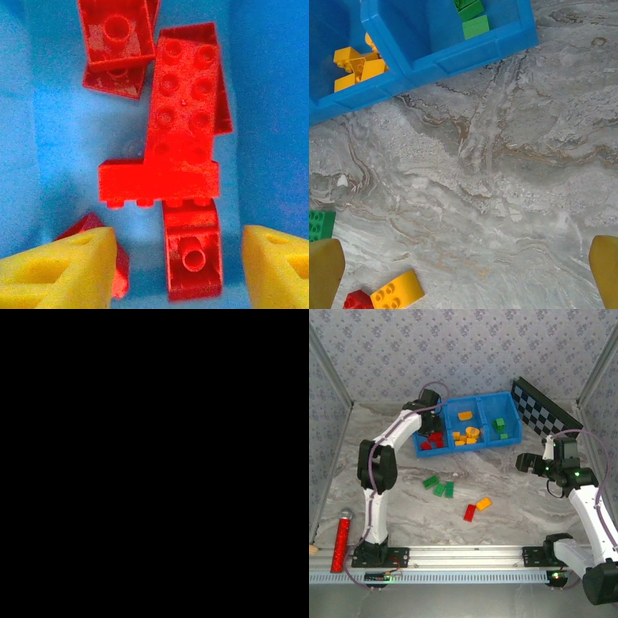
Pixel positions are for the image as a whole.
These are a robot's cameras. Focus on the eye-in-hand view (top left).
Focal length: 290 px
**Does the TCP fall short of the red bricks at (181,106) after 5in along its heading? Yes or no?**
No

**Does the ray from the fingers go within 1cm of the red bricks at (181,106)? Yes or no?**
No

